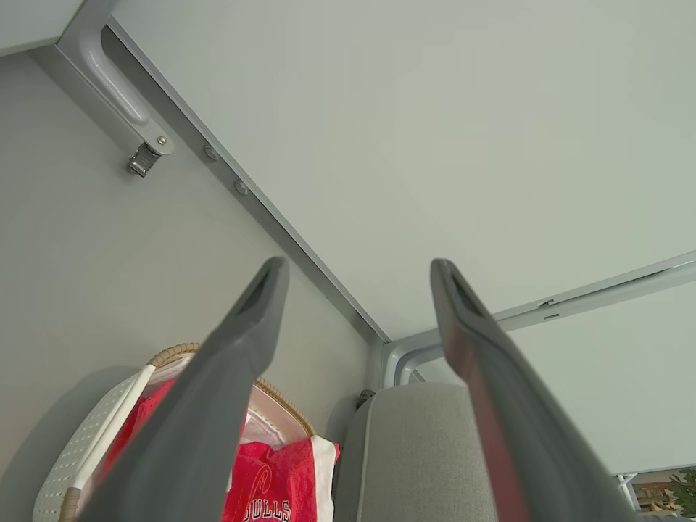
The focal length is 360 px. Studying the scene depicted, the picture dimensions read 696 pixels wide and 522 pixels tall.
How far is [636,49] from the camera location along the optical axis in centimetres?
47.3

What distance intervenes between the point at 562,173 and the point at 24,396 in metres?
0.83

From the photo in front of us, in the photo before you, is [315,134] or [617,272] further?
[617,272]

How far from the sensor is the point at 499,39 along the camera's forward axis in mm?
495

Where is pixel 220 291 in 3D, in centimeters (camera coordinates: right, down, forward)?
(-23.3, 5.5, 65.2)

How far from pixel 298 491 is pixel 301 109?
57.6 centimetres

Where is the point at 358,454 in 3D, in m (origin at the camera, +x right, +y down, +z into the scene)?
(0.021, 0.361, 0.668)

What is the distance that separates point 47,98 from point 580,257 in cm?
97.9

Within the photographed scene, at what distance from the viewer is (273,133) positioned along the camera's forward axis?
642 mm

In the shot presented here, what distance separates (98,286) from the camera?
18.99 inches

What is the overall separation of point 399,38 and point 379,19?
3.9cm

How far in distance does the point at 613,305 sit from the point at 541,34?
0.62 metres

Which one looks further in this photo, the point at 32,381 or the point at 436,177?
the point at 436,177

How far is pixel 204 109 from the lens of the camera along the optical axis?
632 millimetres

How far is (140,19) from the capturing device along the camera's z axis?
547 millimetres

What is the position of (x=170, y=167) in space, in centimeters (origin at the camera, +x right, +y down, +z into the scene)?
(-32.9, -17.4, 65.3)

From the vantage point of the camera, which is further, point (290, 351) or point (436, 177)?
point (290, 351)

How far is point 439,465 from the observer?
569 mm

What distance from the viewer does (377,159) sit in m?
0.65

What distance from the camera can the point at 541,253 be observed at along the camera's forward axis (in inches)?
28.69

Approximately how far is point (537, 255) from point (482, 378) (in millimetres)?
756

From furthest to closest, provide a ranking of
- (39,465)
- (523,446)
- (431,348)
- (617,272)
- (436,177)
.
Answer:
(431,348) → (617,272) → (436,177) → (39,465) → (523,446)

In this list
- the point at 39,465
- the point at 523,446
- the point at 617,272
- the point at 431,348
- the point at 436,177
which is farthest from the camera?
the point at 431,348
